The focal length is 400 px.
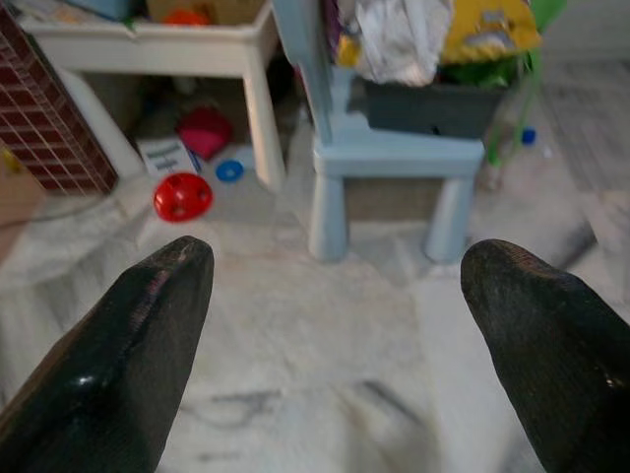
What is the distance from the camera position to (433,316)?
81.4 cm

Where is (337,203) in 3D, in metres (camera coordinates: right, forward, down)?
(0.044, 0.796, -0.059)

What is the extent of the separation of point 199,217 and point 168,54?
0.380 meters

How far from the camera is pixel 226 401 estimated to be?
740mm

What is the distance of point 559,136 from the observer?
110.2 centimetres

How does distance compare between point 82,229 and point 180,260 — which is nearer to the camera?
point 180,260

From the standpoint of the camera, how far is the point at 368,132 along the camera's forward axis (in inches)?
28.63

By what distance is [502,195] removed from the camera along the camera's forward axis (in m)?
0.988

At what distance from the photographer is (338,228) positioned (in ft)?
2.755

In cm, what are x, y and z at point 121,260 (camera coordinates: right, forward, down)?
(-45.4, 94.2, 6.3)

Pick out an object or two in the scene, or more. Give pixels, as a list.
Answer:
- dark bin [424,103]

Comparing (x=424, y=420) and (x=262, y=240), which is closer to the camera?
(x=424, y=420)

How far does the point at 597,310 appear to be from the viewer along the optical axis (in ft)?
0.213

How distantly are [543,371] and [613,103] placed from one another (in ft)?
4.703

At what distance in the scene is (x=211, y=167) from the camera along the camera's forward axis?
3.654ft

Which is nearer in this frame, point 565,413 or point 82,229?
point 565,413

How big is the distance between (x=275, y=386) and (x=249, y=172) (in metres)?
0.569

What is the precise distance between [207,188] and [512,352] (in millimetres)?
1011
